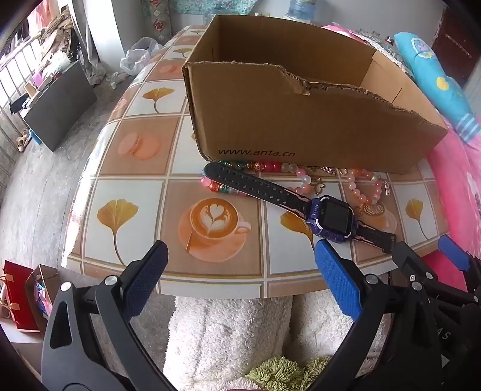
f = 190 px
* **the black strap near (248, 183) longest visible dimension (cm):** 11.0
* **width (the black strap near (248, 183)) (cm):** 2.0
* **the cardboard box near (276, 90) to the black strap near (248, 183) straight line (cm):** 9.2
